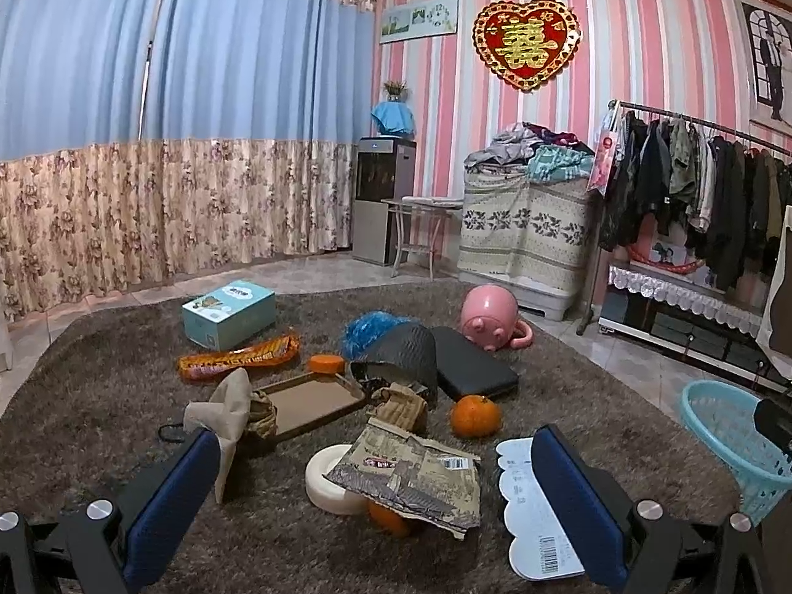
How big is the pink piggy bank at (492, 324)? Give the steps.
True span ≈ 9.3 cm
Edge pixels: (473, 288), (505, 348)
Apparent span = √((505 - 473)² + (348 - 288)²) = 68 px
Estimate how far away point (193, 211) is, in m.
2.258
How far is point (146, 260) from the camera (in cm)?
209.6
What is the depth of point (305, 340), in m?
0.482
